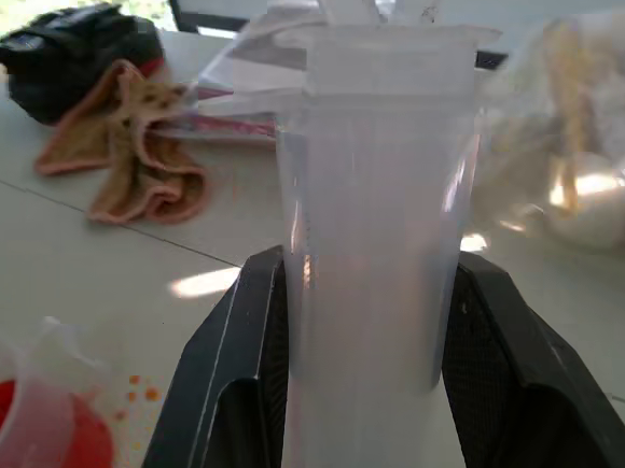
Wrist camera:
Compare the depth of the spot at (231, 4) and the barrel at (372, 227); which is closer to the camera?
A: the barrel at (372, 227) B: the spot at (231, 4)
A
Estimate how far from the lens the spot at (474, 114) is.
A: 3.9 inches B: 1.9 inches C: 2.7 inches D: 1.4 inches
C
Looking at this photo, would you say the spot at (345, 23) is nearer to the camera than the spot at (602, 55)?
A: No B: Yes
B
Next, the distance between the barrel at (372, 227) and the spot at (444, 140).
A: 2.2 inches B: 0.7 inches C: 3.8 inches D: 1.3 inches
B
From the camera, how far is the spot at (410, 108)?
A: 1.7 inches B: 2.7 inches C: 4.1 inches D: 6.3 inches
B
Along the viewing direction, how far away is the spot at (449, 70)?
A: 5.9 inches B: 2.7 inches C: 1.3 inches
B
